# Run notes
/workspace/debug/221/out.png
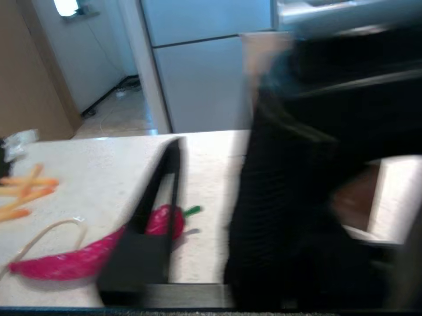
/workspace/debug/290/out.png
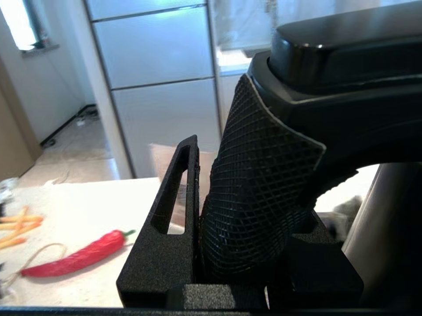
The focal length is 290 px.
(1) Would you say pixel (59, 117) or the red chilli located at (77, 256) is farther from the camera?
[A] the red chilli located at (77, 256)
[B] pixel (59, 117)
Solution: [B] pixel (59, 117)
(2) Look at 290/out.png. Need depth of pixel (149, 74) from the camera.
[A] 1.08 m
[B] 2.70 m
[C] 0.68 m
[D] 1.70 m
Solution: [D] 1.70 m
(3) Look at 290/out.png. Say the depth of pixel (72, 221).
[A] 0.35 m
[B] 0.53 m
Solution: [B] 0.53 m
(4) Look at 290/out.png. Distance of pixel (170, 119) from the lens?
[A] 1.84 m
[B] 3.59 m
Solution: [A] 1.84 m
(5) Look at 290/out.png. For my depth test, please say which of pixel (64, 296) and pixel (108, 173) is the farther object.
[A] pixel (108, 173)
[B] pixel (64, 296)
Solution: [A] pixel (108, 173)
